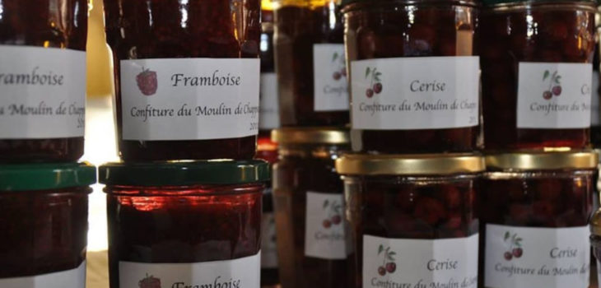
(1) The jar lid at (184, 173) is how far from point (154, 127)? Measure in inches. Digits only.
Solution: 1.1
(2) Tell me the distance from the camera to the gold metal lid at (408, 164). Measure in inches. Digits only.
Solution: 27.3
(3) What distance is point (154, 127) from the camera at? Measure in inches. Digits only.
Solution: 24.6
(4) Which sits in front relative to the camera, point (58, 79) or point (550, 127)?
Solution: point (58, 79)
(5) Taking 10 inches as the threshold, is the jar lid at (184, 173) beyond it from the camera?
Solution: Yes.
